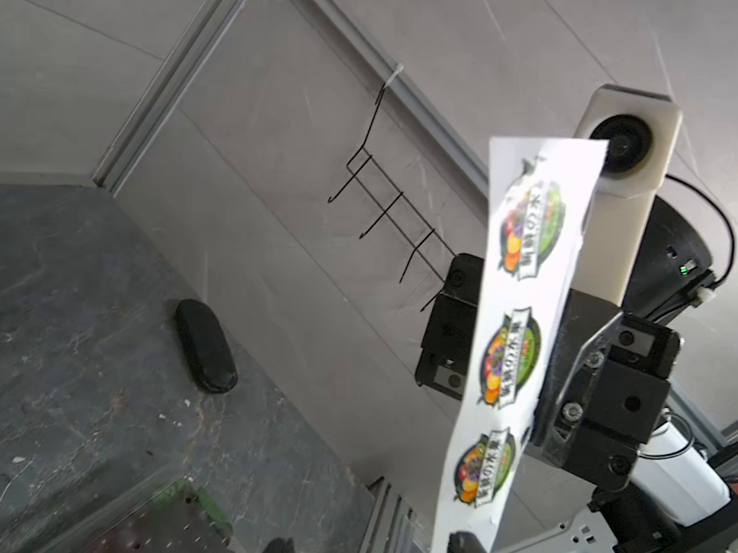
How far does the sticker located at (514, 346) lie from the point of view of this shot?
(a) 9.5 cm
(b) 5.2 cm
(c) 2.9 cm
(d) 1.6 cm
(a) 9.5 cm
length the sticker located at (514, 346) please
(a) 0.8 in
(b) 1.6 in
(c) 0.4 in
(a) 0.8 in
